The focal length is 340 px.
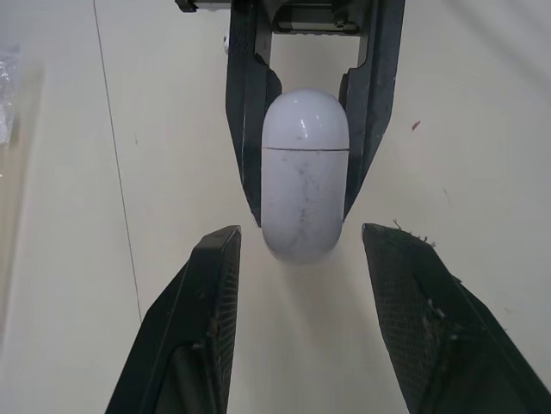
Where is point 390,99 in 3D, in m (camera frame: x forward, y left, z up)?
(0.094, -0.032, 0.030)

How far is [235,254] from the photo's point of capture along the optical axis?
0.274 ft

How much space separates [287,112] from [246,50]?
0.035 m

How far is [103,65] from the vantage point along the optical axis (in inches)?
14.10

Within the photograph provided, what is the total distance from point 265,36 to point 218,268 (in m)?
0.082

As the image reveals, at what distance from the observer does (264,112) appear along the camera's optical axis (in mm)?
100

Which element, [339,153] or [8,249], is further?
[8,249]

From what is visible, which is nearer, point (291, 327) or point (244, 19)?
point (244, 19)

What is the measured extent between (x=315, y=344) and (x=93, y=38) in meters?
0.404

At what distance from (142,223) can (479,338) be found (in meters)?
0.257

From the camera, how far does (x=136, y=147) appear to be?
300 millimetres

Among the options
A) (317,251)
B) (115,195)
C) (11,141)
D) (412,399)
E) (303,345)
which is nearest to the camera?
(412,399)

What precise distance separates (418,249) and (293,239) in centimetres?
3.1

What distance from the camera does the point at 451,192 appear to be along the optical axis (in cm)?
18.3

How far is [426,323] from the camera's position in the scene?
0.063 meters

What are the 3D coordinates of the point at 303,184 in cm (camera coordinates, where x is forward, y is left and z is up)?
(7.5, -0.6, 0.5)

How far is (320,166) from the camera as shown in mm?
75

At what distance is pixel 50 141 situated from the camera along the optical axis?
351 millimetres

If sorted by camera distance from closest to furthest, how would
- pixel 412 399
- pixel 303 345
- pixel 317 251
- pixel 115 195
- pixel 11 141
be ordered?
1. pixel 412 399
2. pixel 317 251
3. pixel 303 345
4. pixel 115 195
5. pixel 11 141

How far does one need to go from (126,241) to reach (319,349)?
183 mm

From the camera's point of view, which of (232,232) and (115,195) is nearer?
(232,232)

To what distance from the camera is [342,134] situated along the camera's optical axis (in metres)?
0.078

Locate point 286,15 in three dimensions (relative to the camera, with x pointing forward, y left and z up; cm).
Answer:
(11.2, -0.3, 6.4)
